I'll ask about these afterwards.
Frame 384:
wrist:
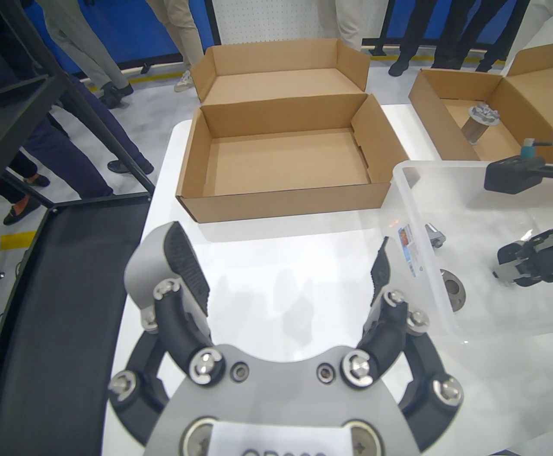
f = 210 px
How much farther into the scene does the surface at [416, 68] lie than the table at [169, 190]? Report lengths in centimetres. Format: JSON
{"answer_cm": 127.4}

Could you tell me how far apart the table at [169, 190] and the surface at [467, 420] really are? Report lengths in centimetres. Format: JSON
{"answer_cm": 51.1}

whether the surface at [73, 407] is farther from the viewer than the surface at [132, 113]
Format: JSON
{"answer": false}

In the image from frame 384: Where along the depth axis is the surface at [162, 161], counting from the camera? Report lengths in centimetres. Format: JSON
{"answer_cm": 117.1}

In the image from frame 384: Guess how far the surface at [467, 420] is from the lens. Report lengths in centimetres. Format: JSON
{"answer_cm": 19.9}

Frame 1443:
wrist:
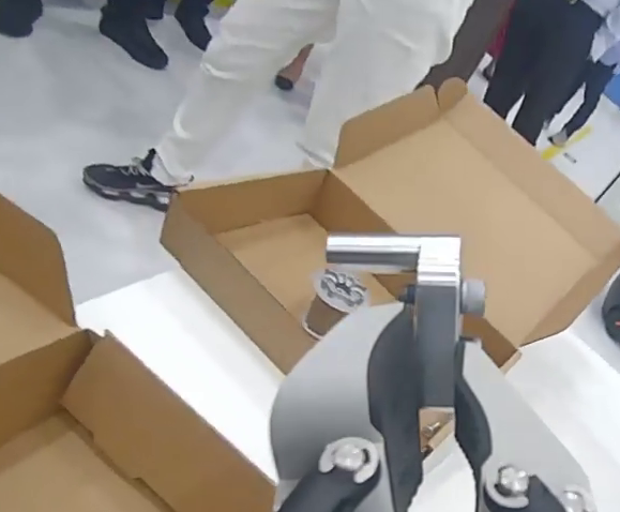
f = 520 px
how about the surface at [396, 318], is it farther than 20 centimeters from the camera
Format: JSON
{"answer": false}

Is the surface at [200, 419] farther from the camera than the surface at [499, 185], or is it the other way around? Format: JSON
{"answer": "surface at [499, 185]"}

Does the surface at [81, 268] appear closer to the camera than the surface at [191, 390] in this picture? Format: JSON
{"answer": false}

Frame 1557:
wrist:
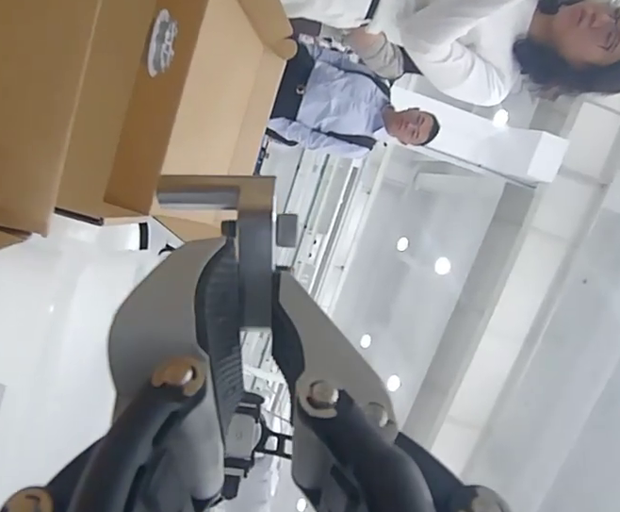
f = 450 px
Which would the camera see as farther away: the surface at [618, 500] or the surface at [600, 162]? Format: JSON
{"answer": "surface at [600, 162]"}

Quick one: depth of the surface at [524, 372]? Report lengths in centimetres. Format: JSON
{"answer_cm": 396.6}

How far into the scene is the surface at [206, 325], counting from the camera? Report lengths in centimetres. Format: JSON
{"answer_cm": 9.9}

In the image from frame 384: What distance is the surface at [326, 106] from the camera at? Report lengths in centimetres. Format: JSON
{"answer_cm": 38.2}

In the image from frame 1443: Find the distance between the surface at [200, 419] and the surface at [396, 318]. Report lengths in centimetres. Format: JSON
{"answer_cm": 24.5}

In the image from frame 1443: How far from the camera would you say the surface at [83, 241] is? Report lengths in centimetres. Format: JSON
{"answer_cm": 130.6}

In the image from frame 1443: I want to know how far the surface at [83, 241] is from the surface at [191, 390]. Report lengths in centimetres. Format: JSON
{"answer_cm": 97.2}

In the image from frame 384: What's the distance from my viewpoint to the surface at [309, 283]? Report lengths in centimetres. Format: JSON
{"answer_cm": 27.2}

